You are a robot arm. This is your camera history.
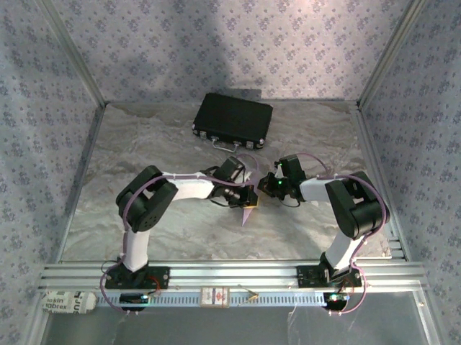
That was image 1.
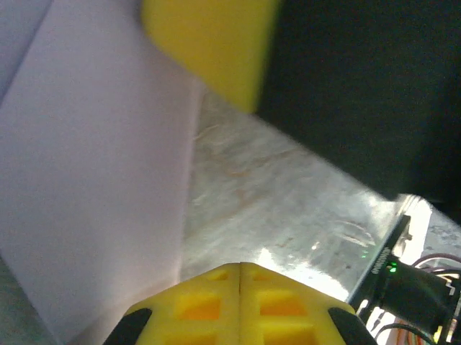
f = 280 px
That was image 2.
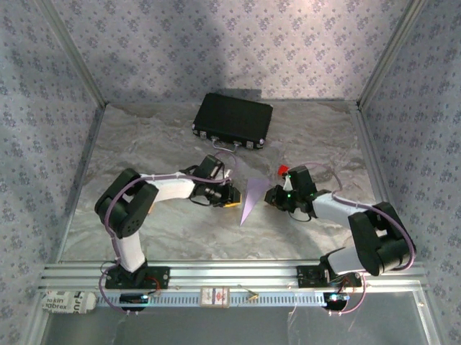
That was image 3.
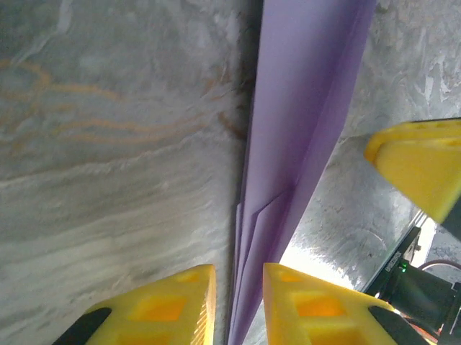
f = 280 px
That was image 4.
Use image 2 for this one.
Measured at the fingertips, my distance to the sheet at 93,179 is 54 mm.
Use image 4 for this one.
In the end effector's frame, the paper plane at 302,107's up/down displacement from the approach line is 43 mm up.
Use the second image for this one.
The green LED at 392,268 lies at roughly 322 mm from the camera.
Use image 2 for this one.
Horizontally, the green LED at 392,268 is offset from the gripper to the right.
